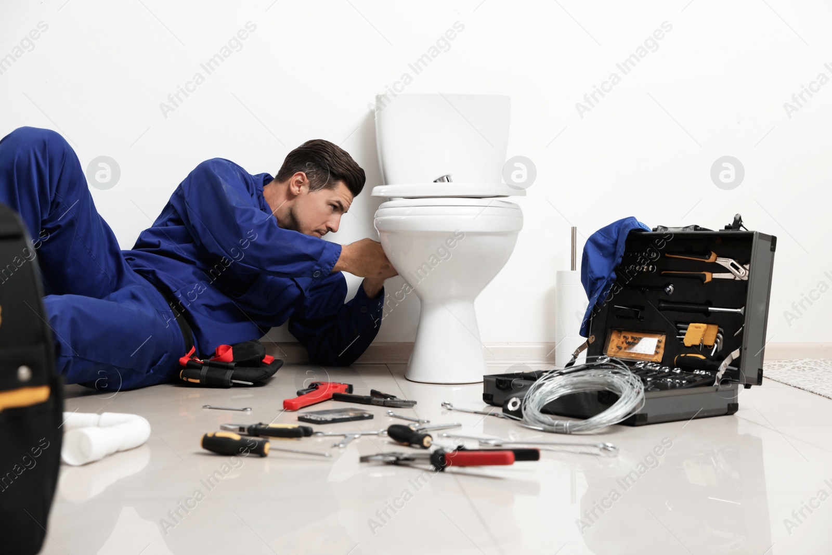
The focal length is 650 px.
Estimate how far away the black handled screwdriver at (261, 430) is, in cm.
110.1
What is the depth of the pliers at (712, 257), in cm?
161.9
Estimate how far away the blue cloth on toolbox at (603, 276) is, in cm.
177.3
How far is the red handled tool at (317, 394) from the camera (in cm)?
152.0
